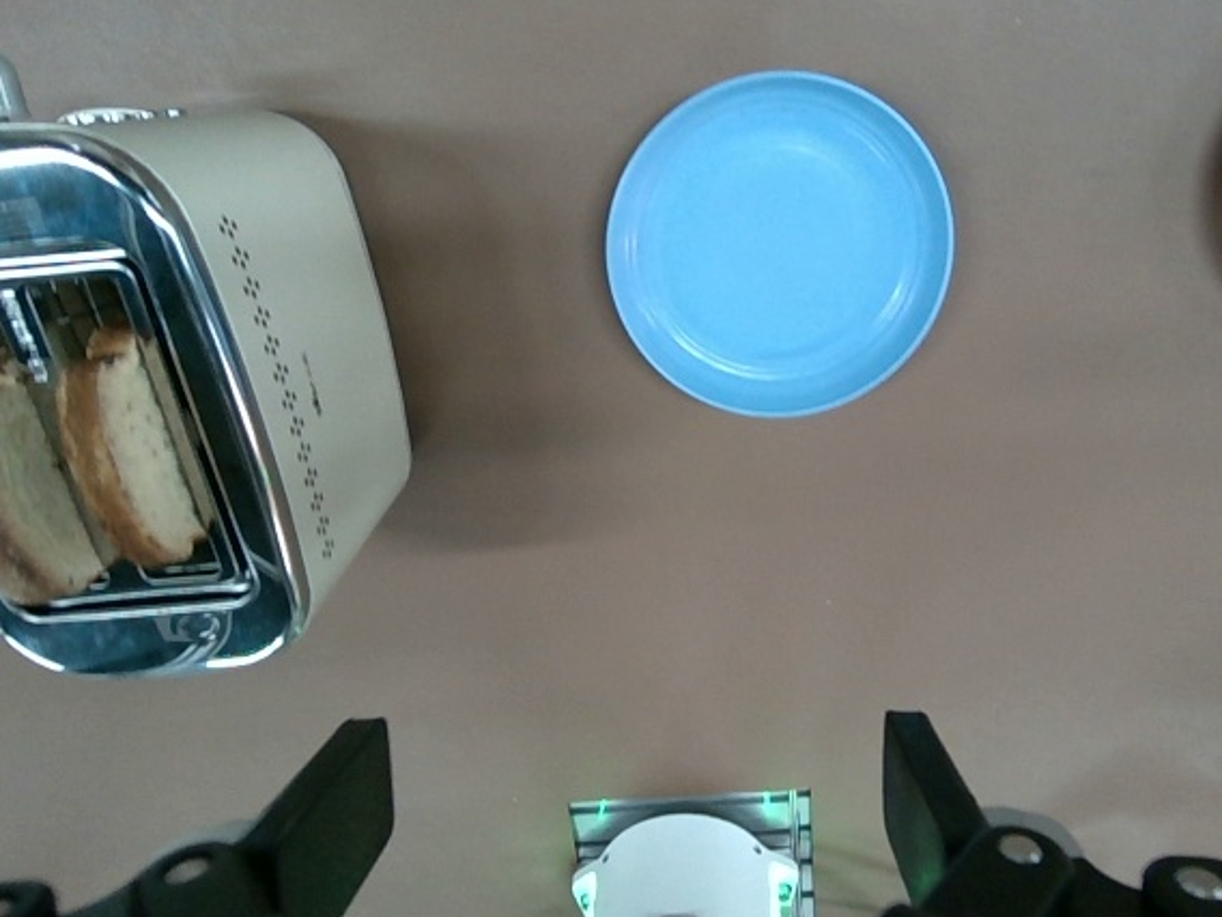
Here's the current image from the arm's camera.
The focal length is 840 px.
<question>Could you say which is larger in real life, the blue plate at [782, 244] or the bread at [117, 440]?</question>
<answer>The blue plate.</answer>
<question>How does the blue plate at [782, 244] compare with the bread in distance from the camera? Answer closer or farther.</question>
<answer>Farther.</answer>
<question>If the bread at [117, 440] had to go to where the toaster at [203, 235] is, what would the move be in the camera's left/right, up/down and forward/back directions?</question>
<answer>26 mm to the right, 82 mm up, 13 mm forward.</answer>
